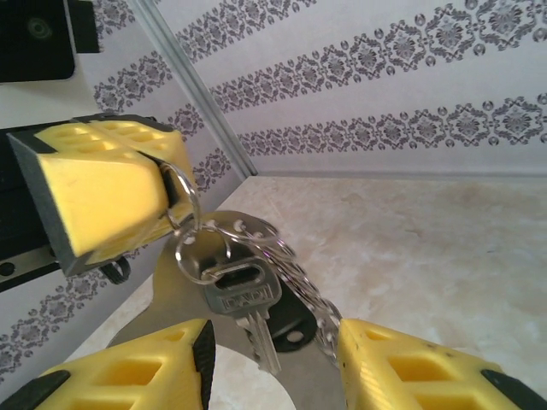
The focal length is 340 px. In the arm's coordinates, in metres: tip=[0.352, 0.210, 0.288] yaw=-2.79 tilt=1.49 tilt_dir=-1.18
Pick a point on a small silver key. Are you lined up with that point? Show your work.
Small silver key: at (248, 289)
Spot straight below the gripper: below the picture
Error right in the picture ≈ -0.011 m
Error up in the picture ≈ 0.023 m
Picture right, in the arm's axes = (cos(yaw), sin(yaw)) = (cos(-2.79), sin(-2.79)) = (-0.939, -0.344)
Picture up, in the arm's axes = (-sin(yaw), cos(yaw)) = (0.344, -0.939)
Move = error right × picture right + error up × picture up = -0.011 × (-0.939, -0.344) + 0.023 × (0.344, -0.939) = (0.018, -0.018) m
Target = tip + move = (0.352, 0.210) + (0.018, -0.018) = (0.370, 0.192) m
Length of the move = √(0.018² + (-0.018)²) = 0.025 m
Lined up (within 0.02 m)? 0.025 ≥ 0.02, so no
